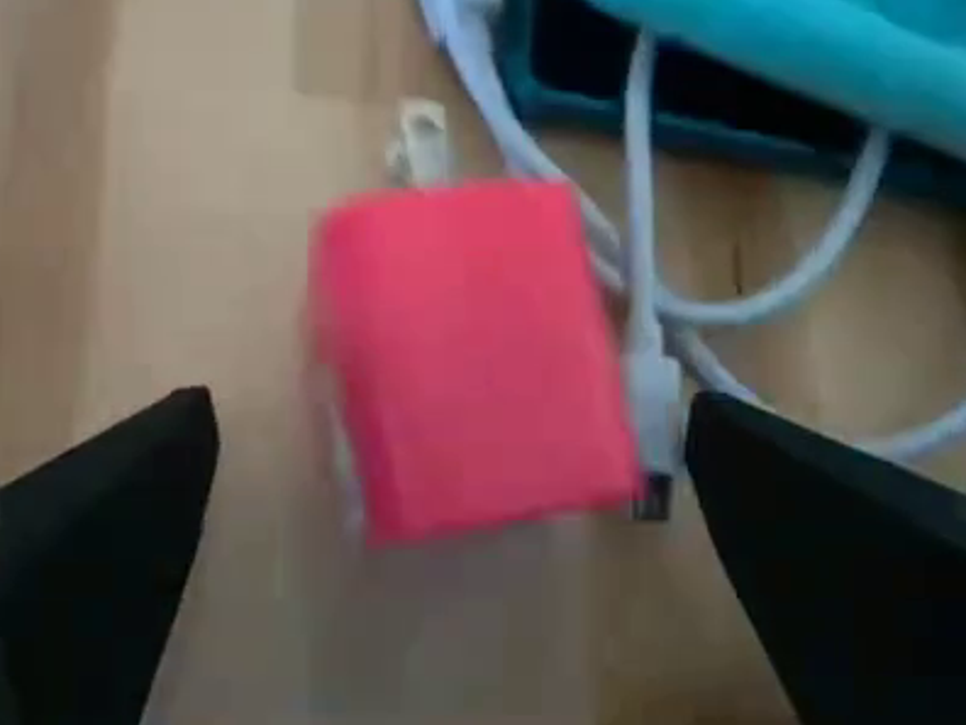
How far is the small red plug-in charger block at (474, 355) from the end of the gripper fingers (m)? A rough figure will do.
About 0.02 metres.
